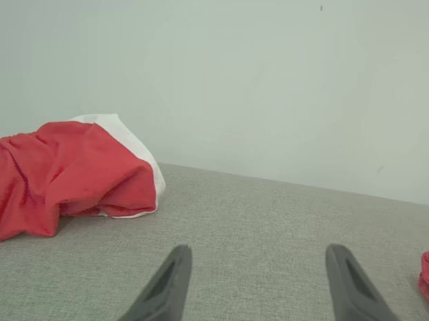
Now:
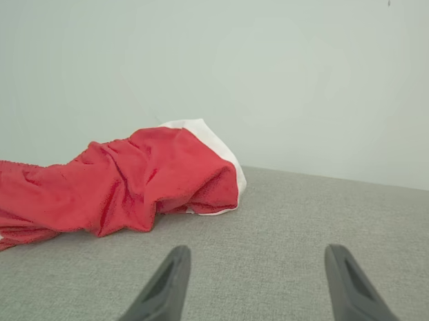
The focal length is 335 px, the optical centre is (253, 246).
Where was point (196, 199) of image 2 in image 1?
[107, 200]
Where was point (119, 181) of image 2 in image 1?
[17, 180]
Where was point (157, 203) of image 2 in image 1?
[61, 205]
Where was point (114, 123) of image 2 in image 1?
[34, 115]
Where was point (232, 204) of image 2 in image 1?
[150, 206]
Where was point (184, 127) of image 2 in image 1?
[95, 122]
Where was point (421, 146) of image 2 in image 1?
[351, 149]
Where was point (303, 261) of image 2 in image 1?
[221, 267]
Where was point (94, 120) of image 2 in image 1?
[11, 110]
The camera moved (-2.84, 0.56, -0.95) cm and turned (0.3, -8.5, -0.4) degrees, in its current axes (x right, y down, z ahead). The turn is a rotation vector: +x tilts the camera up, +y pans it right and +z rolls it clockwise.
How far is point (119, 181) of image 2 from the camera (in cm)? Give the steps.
Same point in image 1: (17, 180)
Lens distortion: too large to triangulate
Depth by eye ≈ 31.5 cm
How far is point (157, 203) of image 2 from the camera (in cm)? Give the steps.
Same point in image 1: (61, 205)
Lens distortion: small
With the camera's turn undone = (61, 205) rotated by (-0.3, 8.5, 0.4) degrees = (123, 208)
Parallax in x = 123 - 157 = -34 px
Pixels from centre = 123 - 253 = -130 px
Depth = (focal length * move right - pixels from centre * move ahead) / parallax = (335 * (-2.84) - (-130) * (-0.95)) / (-34) = (-951.4 - 123.5) / (-34) = -1074.9 / (-34) = 31.6 cm
